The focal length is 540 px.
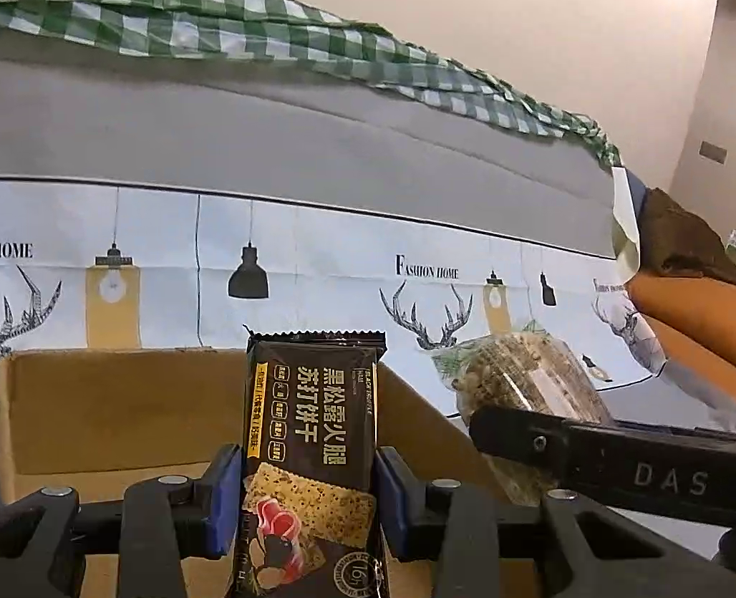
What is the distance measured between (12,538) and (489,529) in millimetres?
81

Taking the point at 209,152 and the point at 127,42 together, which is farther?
the point at 209,152

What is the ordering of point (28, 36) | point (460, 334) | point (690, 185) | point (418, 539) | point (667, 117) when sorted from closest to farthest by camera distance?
point (418, 539) < point (28, 36) < point (460, 334) < point (667, 117) < point (690, 185)

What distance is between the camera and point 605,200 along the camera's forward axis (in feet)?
3.946

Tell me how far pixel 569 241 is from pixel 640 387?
0.344 meters

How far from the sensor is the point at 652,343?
108.4cm

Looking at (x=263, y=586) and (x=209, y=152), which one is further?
(x=209, y=152)

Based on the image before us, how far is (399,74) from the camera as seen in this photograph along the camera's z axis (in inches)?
28.50

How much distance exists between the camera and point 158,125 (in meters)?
0.533

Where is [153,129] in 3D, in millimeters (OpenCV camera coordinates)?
(-230, -189, 530)

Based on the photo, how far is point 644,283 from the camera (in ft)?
3.998

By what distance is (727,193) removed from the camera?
261.9 cm

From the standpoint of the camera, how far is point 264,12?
1.930 feet

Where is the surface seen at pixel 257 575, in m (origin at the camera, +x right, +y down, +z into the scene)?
(-0.027, 0.069, 0.118)

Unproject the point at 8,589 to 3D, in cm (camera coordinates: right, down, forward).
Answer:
(-4.8, 3.9, 5.2)

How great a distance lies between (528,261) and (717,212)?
2.485 meters

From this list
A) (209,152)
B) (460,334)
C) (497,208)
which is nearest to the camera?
(209,152)

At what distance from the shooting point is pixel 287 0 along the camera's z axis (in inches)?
24.51

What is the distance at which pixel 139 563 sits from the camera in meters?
0.065

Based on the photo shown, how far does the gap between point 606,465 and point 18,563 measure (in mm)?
146

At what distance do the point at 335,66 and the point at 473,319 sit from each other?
0.441 m

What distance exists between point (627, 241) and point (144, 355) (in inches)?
49.72

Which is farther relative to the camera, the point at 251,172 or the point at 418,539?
the point at 251,172
